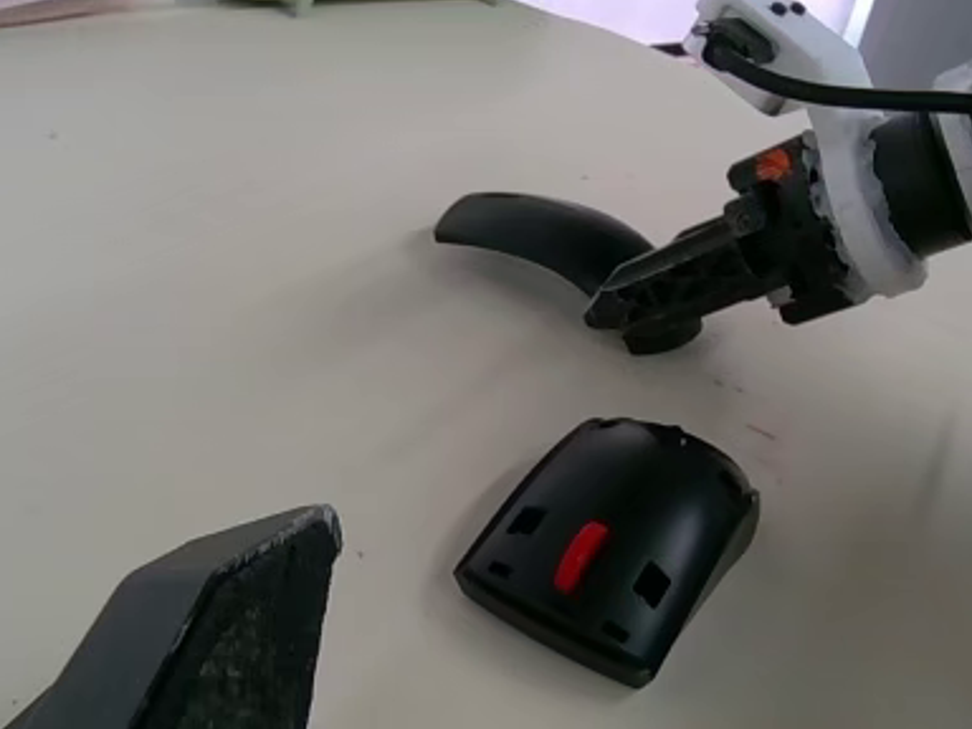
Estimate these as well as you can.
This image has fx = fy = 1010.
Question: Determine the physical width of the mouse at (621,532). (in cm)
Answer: 5.6 cm

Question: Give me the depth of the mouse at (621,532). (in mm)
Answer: 249 mm

